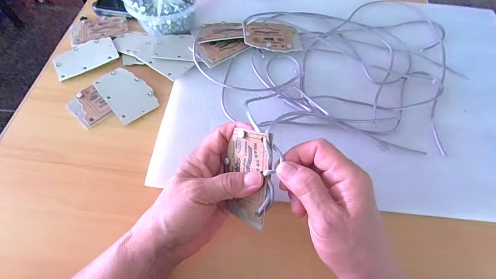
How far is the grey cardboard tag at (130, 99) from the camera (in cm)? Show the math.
Edge pixels: (111, 71), (144, 115)
Real size ≈ 7.4 cm
Apparent size = √((144 - 111)² + (115 - 71)²) = 55 px
Focal length ≈ 270 px
Distance = focal length × real size / apparent size = 270 × 7.4 / 55 = 36.3 cm
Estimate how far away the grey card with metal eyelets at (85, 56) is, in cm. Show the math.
Edge pixels: (55, 69), (114, 45)
Real size ≈ 9.3 cm
Apparent size = √((114 - 55)² + (69 - 45)²) = 64 px
Distance = focal length × real size / apparent size = 270 × 9.3 / 64 = 39.2 cm
